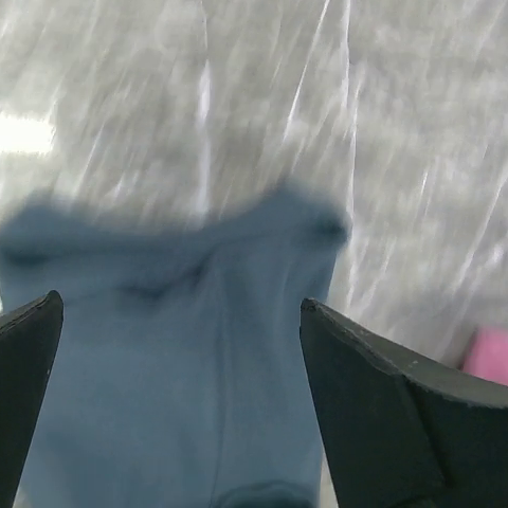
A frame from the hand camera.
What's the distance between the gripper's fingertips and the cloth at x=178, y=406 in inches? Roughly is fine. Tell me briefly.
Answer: Straight-line range from the fingertips to the cloth at x=178, y=406: 7 inches.
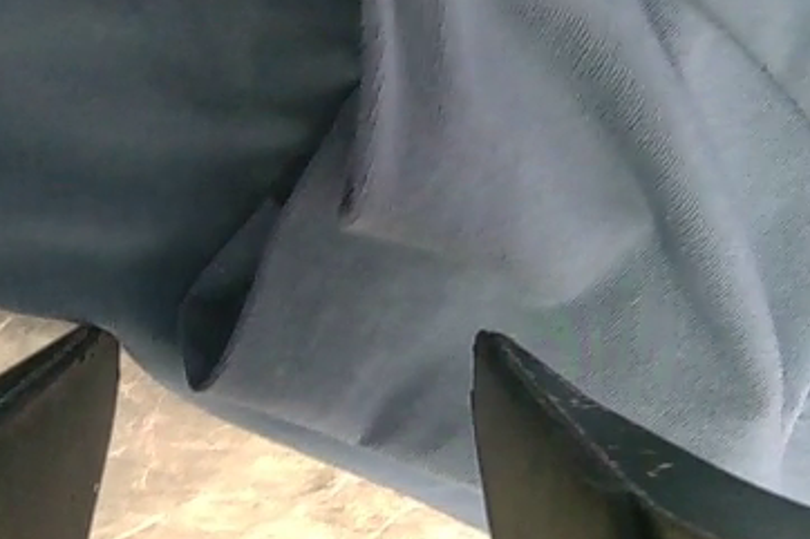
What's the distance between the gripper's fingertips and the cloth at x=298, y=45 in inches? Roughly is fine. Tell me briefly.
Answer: Straight-line range from the fingertips to the cloth at x=298, y=45: 2 inches.
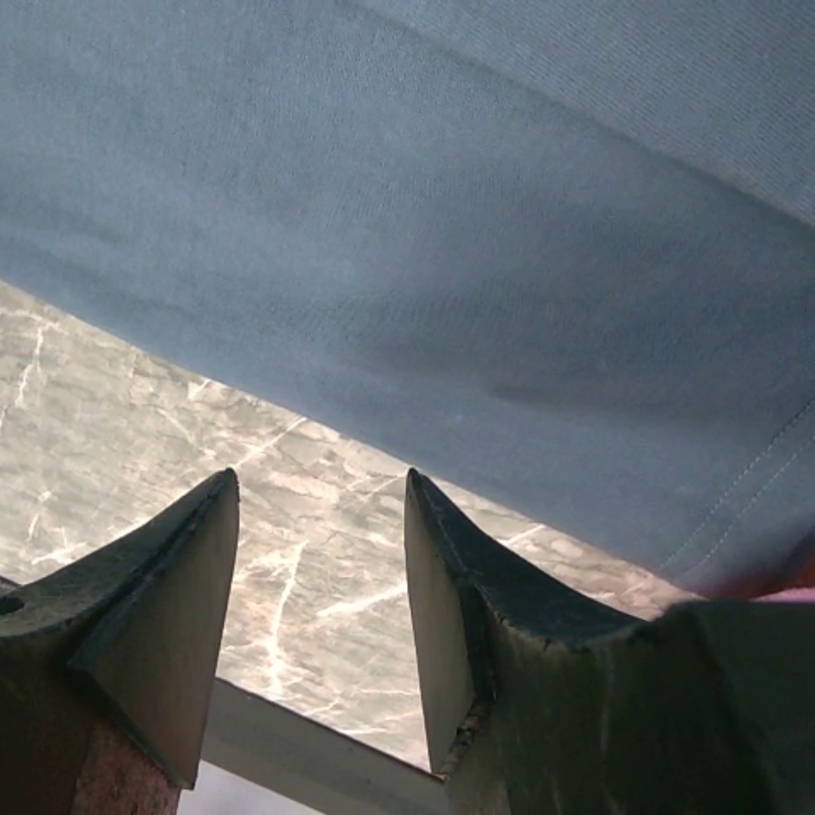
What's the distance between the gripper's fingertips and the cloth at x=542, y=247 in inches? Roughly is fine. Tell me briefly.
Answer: Straight-line range from the fingertips to the cloth at x=542, y=247: 3 inches.
